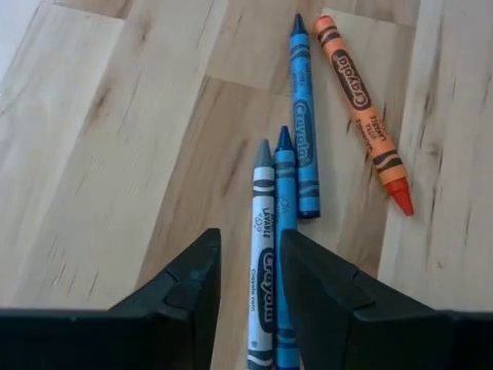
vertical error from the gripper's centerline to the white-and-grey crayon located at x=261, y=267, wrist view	1.3 cm down
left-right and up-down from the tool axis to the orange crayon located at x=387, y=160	5.4 cm right; 2.1 cm up
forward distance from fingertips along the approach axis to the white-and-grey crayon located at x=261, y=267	0.7 cm
